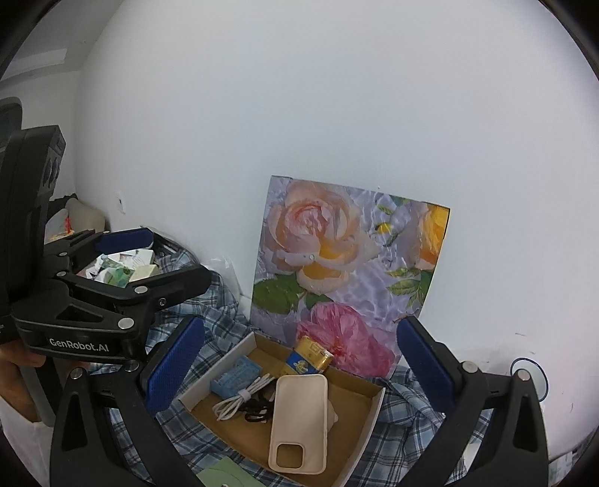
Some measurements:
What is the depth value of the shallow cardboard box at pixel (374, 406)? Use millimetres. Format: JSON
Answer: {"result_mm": 265}
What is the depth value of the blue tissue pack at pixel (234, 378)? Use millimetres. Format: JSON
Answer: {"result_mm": 293}
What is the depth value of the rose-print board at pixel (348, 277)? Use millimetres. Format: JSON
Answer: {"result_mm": 340}
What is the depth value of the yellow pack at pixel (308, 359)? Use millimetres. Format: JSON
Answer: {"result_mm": 309}
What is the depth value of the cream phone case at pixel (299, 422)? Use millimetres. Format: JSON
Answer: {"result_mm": 239}
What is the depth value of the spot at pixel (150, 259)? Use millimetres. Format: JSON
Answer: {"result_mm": 500}
